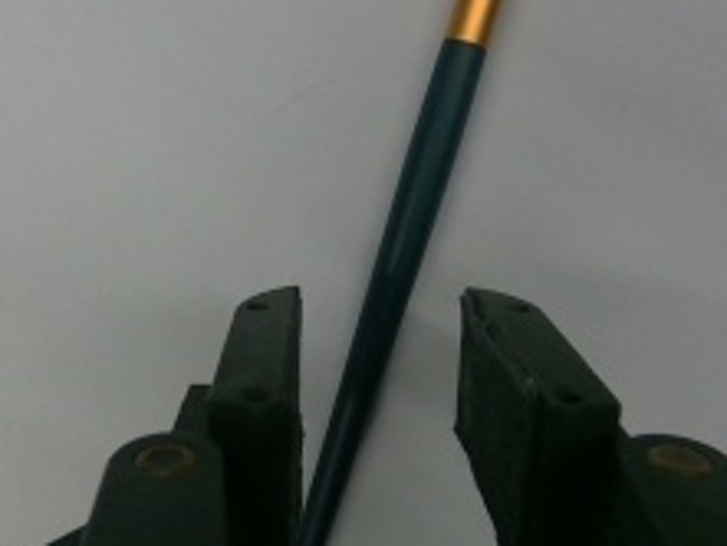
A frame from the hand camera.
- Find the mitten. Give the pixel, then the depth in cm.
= not in the image
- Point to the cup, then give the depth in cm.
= no cup in this image
